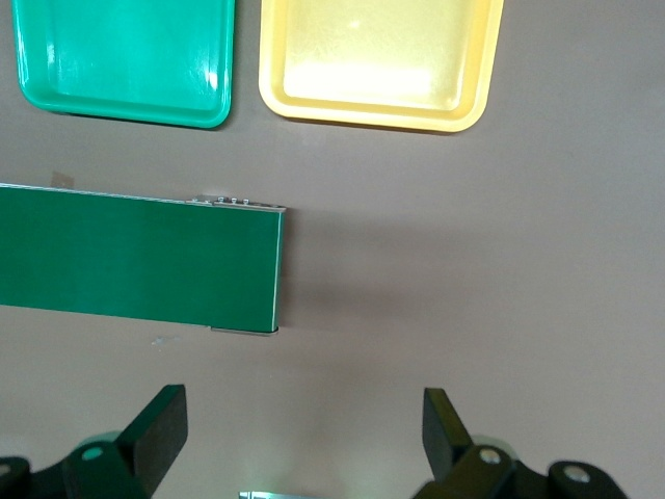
i need the depth for the spot at column 576, row 418 587 mm
What's the range from the camera to the spot at column 360, row 457? 617 mm
Taking depth into account, what's the distance between the spot at column 286, row 26 and the spot at column 576, row 418? 668 mm
I'd like to know the distance between the spot at column 639, row 32 and the spot at column 251, row 80. 456 mm
How far from the camera would you say the spot at column 286, row 26 is? 470 mm
For the log: distance between the spot at column 360, row 457 and the spot at column 435, row 124? 497 mm
nearer the camera? the spot at column 594, row 376 or the spot at column 435, row 124 the spot at column 435, row 124
